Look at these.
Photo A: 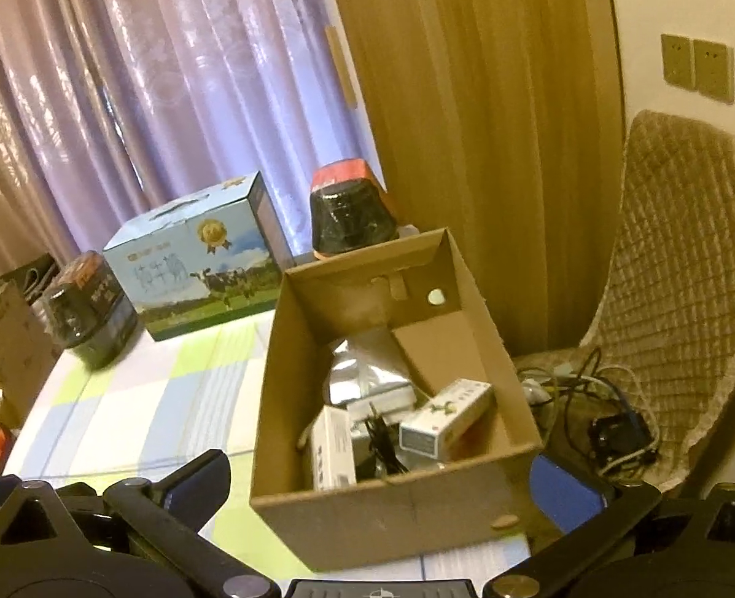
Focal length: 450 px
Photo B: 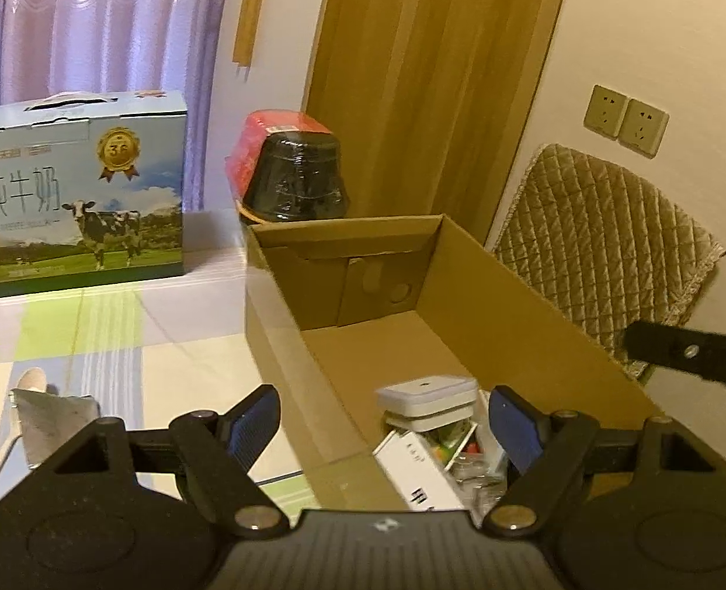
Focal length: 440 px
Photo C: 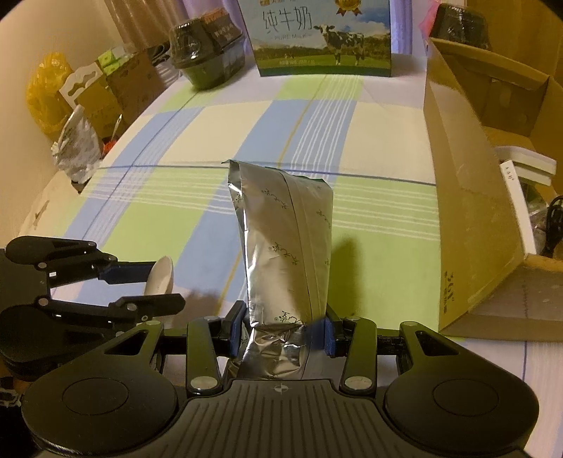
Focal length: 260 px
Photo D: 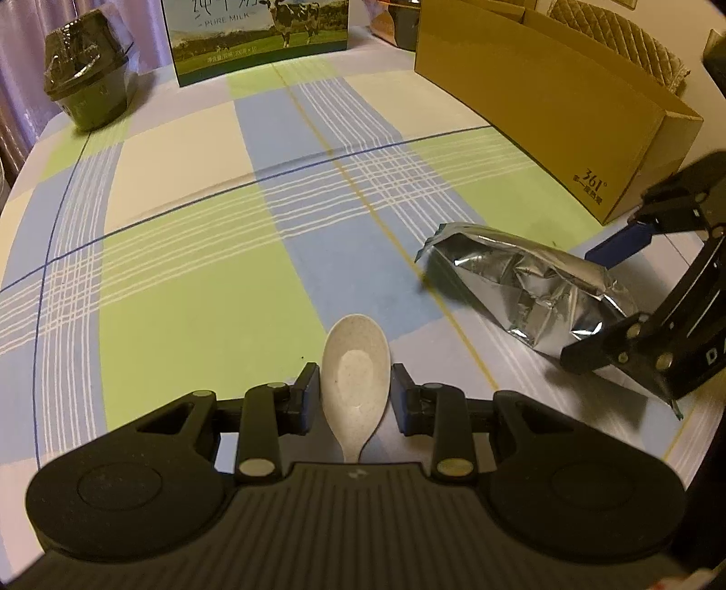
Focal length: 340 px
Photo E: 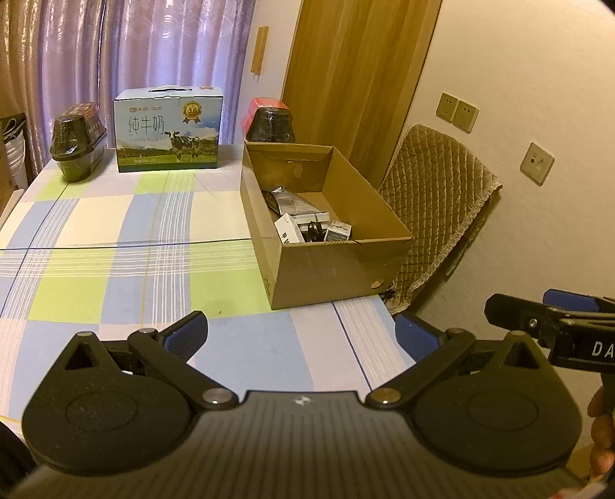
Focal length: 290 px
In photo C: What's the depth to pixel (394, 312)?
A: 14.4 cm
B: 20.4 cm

B

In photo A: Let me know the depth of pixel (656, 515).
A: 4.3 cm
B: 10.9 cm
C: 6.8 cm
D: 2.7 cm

C

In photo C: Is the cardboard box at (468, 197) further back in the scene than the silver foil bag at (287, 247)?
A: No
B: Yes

B

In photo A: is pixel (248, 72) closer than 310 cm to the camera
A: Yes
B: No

A

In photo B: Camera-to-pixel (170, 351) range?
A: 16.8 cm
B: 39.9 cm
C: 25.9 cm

B

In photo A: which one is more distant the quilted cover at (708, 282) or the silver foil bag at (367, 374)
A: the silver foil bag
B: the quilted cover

B

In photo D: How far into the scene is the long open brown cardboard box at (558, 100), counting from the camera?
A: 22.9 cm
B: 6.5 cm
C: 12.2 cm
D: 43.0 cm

A

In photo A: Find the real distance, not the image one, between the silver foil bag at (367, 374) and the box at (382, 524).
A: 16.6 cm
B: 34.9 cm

A

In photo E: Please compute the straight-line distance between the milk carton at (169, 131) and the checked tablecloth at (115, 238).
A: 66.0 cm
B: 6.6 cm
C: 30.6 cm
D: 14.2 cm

C

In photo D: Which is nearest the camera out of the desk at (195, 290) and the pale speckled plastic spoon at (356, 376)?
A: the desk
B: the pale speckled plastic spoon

B

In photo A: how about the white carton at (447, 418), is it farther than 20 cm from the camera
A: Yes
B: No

A

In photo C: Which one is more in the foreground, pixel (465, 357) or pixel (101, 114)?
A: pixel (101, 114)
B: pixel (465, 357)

B

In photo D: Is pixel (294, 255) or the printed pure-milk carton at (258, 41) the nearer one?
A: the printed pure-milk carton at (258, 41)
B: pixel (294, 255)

B

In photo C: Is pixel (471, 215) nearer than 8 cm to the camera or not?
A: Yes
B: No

B

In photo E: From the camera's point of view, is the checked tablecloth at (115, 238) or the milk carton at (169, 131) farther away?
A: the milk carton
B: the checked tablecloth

A

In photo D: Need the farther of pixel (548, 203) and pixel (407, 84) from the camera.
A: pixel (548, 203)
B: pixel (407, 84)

B

